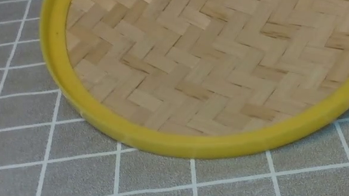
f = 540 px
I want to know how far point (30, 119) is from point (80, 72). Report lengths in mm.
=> Somewhere around 48 mm.
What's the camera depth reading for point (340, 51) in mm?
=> It's roughly 355 mm from the lens.
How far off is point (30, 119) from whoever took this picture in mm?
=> 381 mm.
